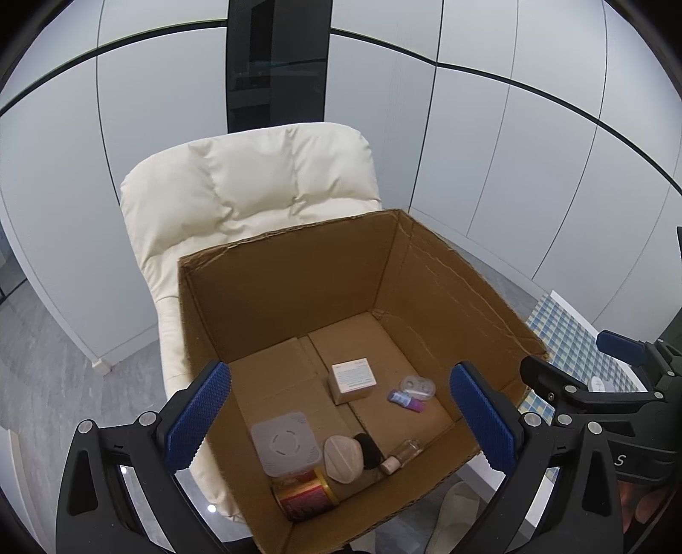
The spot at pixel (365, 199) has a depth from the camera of 52.2 centimeters.
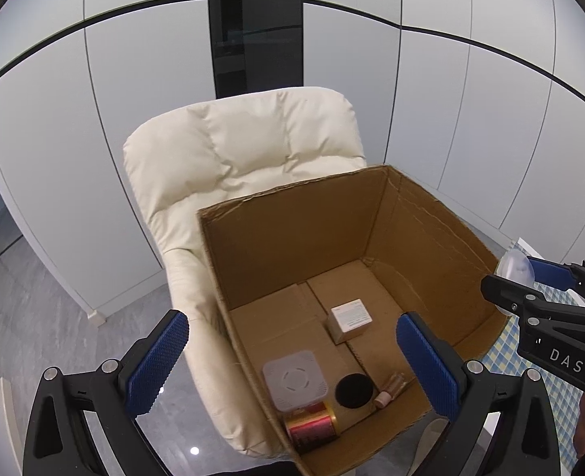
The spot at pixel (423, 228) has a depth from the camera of 33.7 centimeters.
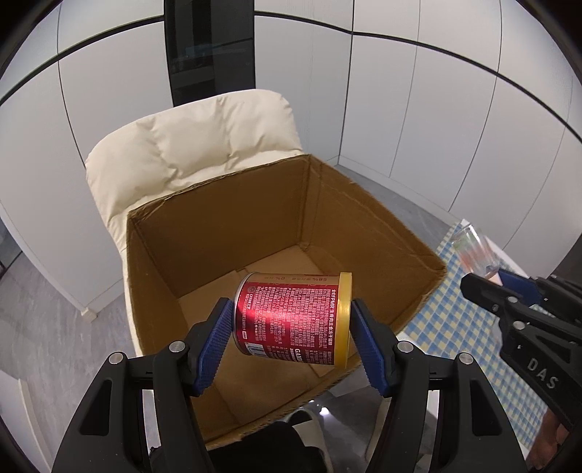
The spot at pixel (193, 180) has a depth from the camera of 46.4 centimeters.
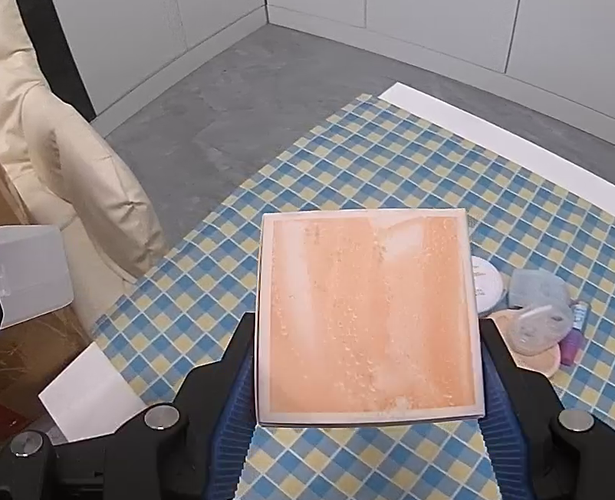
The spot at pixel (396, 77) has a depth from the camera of 133.4 centimeters.
